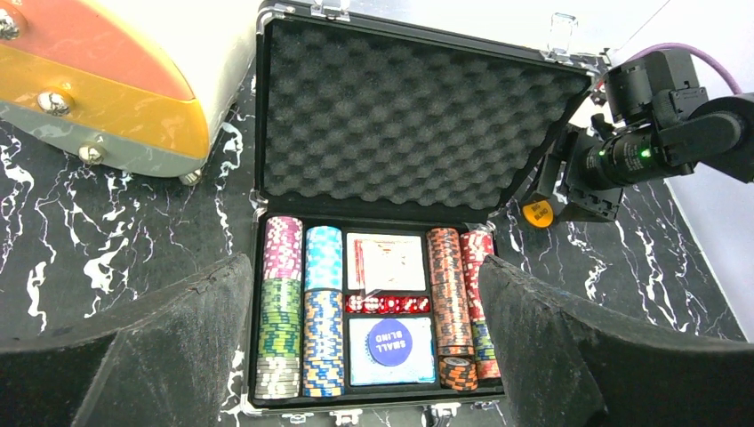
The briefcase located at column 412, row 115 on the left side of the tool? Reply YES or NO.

NO.

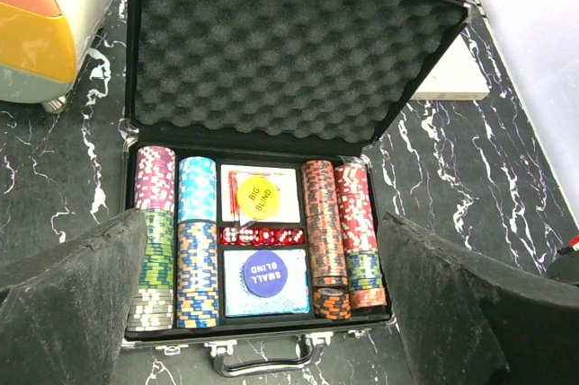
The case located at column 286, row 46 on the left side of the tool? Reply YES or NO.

NO.

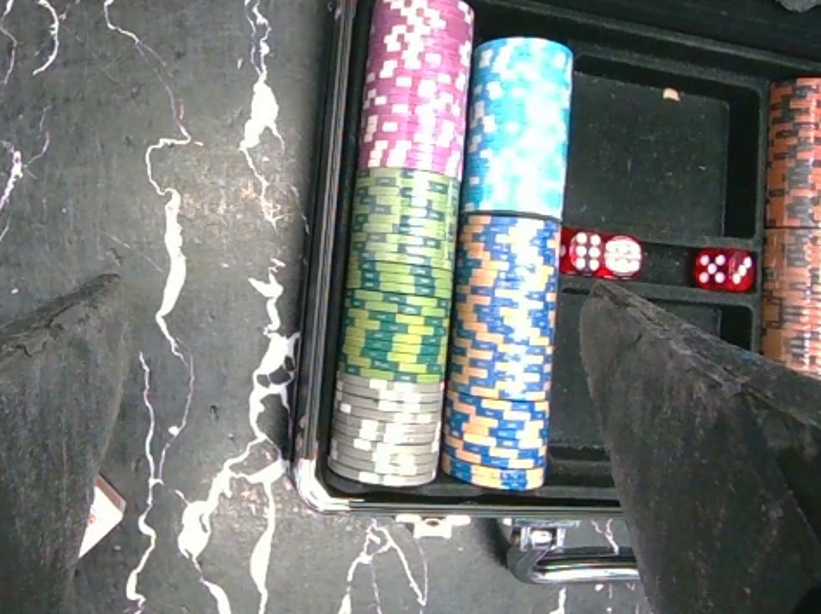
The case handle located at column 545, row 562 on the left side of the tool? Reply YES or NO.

NO.

